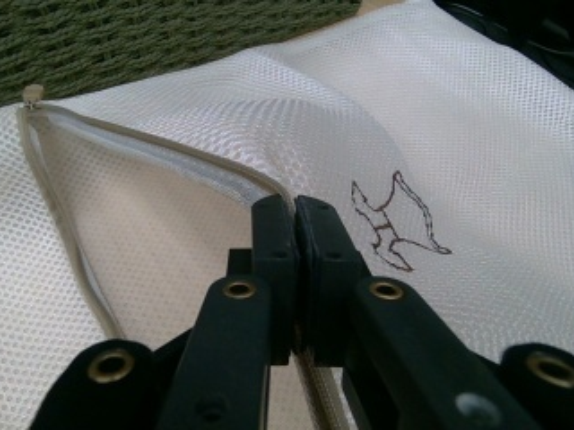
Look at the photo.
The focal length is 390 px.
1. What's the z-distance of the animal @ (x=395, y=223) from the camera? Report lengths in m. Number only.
0.25
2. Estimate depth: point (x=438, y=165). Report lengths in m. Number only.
0.29
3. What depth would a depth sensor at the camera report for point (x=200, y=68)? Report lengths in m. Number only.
0.29
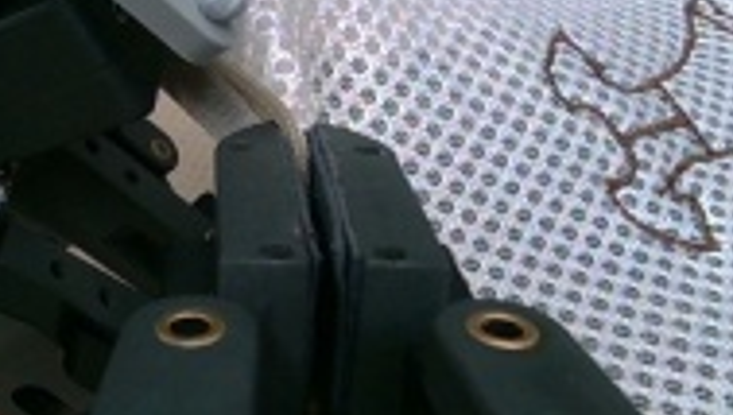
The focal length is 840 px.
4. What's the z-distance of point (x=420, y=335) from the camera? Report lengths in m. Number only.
0.08
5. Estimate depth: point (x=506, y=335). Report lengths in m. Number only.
0.08
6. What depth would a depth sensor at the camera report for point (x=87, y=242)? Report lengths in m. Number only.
0.16
